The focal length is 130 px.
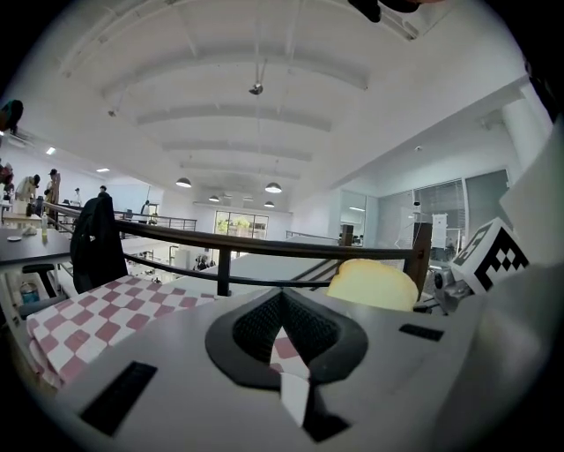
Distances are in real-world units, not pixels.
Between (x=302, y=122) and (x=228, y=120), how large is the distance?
182.8cm

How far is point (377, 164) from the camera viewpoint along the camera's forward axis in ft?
5.193

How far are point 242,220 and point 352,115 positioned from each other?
5.252 meters

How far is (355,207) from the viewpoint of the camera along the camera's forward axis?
3.649 metres

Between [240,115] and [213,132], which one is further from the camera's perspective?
[213,132]

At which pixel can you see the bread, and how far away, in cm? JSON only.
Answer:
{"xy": [371, 282], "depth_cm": 13.3}

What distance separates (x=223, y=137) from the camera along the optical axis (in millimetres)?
3390

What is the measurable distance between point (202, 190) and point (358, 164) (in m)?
6.263

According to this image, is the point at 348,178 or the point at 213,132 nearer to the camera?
the point at 348,178

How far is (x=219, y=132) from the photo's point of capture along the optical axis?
318.5 cm

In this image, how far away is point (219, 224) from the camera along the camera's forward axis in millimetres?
5674

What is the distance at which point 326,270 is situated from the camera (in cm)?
210.1

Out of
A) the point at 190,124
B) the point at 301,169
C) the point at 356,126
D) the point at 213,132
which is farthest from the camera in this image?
the point at 301,169

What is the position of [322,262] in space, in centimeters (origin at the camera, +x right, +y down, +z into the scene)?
(71.1, 63.5, 209.8)

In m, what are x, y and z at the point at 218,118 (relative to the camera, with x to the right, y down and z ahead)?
(-1.521, -2.636, 2.637)

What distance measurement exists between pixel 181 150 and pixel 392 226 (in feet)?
23.231

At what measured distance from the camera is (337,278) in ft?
0.514

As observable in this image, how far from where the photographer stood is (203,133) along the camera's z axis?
3.181 metres
